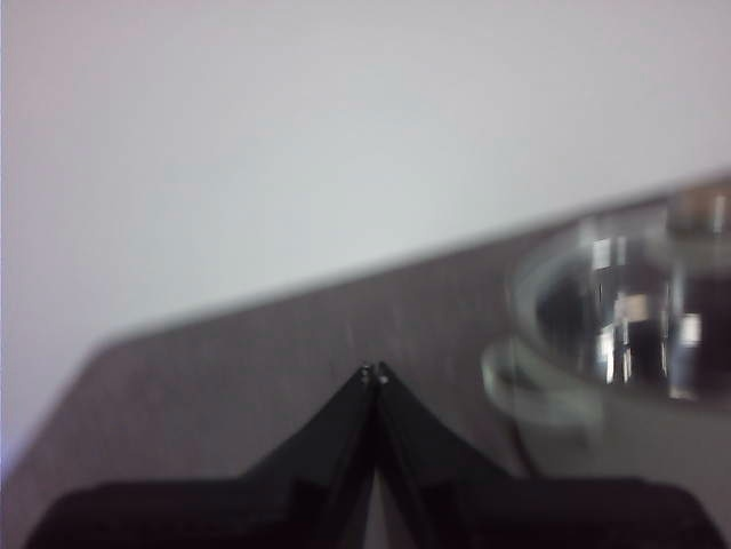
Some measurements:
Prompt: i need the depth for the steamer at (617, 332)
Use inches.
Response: 16.1 inches

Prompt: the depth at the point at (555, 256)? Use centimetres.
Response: 42.0 centimetres

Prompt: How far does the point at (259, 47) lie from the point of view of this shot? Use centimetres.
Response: 69.4 centimetres

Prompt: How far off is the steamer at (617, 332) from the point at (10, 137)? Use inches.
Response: 30.4 inches

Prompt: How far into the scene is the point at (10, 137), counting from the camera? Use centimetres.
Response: 69.8 centimetres

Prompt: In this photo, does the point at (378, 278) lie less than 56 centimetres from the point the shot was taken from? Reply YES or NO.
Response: NO

